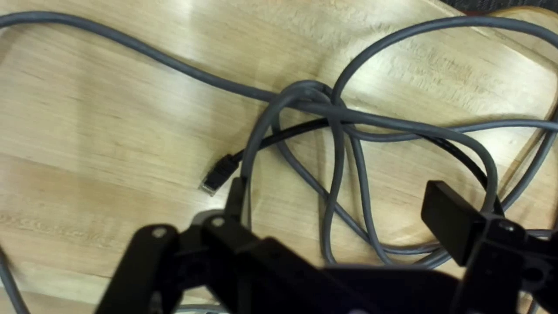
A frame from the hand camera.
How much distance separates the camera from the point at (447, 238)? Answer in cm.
roughly 13.9cm
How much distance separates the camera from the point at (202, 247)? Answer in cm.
roughly 10.9cm
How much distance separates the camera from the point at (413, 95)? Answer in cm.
roughly 21.7cm
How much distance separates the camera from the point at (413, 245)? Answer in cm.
roughly 26.0cm
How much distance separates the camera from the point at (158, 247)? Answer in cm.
roughly 9.7cm
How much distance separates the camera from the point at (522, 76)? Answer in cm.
roughly 22.2cm
